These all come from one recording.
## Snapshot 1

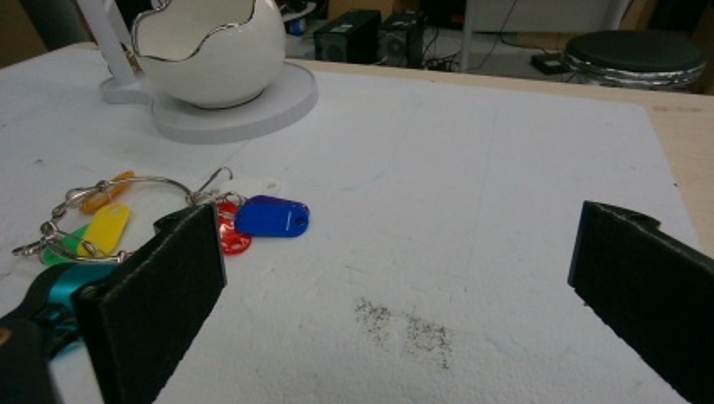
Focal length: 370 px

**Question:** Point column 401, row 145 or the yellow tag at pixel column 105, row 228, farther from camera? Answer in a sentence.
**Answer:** The farther one is point column 401, row 145.

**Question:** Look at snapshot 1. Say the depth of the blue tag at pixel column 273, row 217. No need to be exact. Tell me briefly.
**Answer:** 230 millimetres or so.

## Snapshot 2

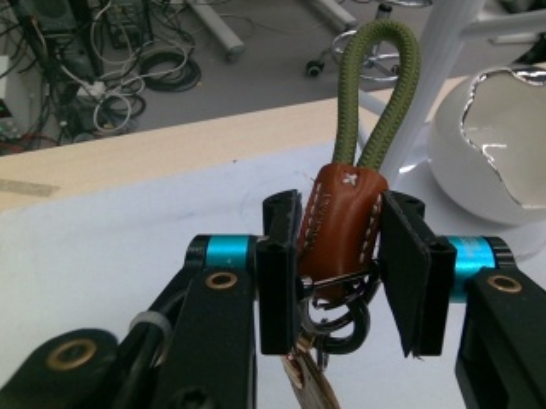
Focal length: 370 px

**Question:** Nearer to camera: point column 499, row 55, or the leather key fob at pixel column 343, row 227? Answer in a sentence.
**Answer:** The leather key fob at pixel column 343, row 227 sits closer.

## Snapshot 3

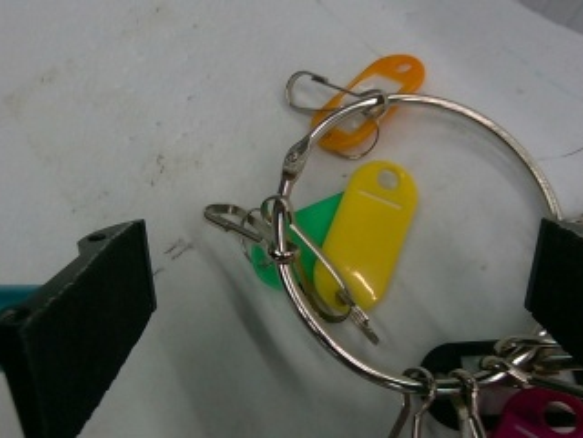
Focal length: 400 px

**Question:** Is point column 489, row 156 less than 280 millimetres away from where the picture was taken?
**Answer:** Yep

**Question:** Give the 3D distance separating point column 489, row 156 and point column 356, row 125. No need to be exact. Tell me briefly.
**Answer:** Close to 45 millimetres.

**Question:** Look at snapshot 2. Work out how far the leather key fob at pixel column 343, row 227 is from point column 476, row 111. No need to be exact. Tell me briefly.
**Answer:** roughly 293 millimetres

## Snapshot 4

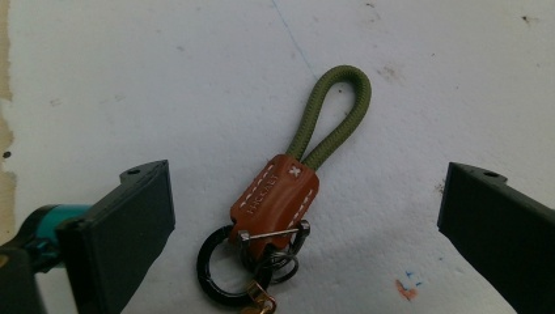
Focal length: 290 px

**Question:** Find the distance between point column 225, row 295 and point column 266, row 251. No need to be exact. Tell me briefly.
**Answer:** About 23 millimetres apart.

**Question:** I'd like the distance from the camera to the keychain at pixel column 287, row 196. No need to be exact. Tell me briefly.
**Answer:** About 109 millimetres from the camera.

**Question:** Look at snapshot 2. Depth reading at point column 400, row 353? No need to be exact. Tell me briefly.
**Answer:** About 262 millimetres.

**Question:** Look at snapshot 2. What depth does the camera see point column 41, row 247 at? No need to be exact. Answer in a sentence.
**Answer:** The camera is 292 millimetres from point column 41, row 247.

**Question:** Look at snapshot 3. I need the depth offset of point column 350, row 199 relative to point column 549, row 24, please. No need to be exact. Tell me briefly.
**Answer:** Roughly -28 millimetres.

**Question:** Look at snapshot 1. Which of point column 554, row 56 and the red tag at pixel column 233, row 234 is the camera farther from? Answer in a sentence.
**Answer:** That would be point column 554, row 56.

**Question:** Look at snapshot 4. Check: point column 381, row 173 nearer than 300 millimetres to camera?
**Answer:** Yep

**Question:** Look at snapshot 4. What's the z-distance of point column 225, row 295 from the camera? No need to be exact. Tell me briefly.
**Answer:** Maybe 103 millimetres.

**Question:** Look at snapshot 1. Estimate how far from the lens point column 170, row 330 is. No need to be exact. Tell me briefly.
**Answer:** Somewhere near 67 millimetres.

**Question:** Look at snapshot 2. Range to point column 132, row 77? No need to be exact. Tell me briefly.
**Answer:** Maybe 1407 millimetres.

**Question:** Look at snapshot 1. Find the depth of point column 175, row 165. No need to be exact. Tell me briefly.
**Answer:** Somewhere near 300 millimetres.

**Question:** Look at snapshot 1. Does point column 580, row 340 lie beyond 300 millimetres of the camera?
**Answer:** Nope

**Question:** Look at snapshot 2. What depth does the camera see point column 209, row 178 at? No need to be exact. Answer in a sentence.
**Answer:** It's roughly 342 millimetres from the lens.

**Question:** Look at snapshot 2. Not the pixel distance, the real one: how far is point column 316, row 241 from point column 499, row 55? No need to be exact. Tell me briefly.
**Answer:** Approximately 2008 millimetres.

